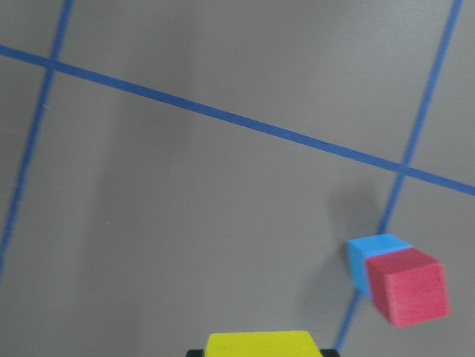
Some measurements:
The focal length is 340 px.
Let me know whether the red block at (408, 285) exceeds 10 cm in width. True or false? False.
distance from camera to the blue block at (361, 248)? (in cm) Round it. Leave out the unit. 36
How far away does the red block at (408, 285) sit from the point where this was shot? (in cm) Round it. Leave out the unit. 31
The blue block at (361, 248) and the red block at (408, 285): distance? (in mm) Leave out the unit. 62
